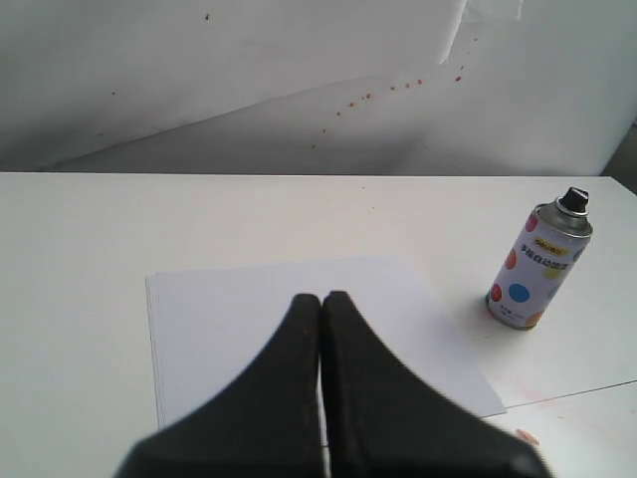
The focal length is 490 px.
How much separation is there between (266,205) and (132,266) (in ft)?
0.63

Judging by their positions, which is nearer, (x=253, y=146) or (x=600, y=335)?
(x=600, y=335)

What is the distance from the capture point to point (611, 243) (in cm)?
74.9

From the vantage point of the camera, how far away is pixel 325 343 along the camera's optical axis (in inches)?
3.80

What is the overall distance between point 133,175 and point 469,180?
52.3cm

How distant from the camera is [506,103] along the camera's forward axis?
0.87m

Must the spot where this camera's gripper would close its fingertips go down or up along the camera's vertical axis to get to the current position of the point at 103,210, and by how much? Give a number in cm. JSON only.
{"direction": "up", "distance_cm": 4.0}

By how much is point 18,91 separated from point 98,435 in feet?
1.47

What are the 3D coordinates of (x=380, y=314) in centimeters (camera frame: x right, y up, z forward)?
(6.8, -10.3, 52.4)

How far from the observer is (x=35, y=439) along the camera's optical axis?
350 millimetres

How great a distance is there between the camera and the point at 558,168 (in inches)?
40.17

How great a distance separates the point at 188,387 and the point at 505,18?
68.8 cm

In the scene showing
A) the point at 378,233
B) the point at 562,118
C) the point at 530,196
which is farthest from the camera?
the point at 562,118

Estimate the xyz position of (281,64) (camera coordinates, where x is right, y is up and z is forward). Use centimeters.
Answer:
(-5.1, 21.5, 69.1)

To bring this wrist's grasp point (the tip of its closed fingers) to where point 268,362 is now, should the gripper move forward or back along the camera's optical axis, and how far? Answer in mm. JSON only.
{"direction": "back", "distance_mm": 37}

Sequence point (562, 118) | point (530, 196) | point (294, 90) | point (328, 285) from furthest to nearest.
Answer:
1. point (562, 118)
2. point (530, 196)
3. point (294, 90)
4. point (328, 285)

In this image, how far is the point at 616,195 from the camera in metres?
0.90

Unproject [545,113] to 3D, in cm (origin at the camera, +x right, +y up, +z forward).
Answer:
(42.1, 19.2, 91.0)

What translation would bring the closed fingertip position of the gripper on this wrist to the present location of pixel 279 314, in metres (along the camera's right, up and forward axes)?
(-0.040, -0.066, 0.375)

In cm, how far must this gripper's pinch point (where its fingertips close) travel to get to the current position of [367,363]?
3.9

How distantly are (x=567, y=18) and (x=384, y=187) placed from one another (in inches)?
16.01

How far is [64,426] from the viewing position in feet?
1.19

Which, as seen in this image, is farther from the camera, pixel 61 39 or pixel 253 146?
pixel 253 146

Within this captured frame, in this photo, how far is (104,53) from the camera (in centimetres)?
60.9

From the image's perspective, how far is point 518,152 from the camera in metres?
0.95

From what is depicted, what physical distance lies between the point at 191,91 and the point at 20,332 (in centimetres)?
38.3

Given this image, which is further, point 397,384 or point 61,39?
point 61,39
